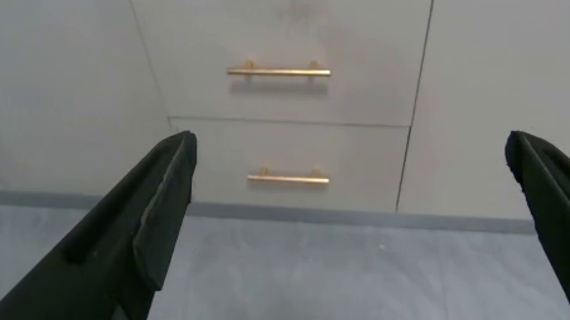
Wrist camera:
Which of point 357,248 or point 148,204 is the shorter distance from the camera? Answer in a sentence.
Between point 148,204 and point 357,248, the nearer to the camera turns out to be point 148,204.

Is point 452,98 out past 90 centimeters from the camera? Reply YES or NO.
NO

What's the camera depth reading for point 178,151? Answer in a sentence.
The depth at point 178,151 is 12.1 centimeters.

